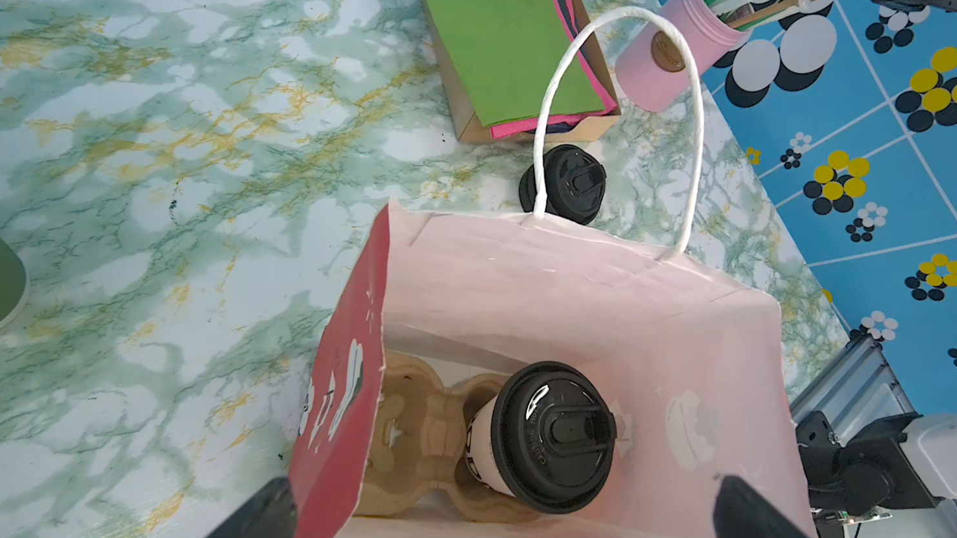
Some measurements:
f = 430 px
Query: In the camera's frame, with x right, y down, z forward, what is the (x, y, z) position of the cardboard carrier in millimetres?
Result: (-71, 133, 346)
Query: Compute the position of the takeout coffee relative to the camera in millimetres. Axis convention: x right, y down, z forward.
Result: (29, 109, 275)
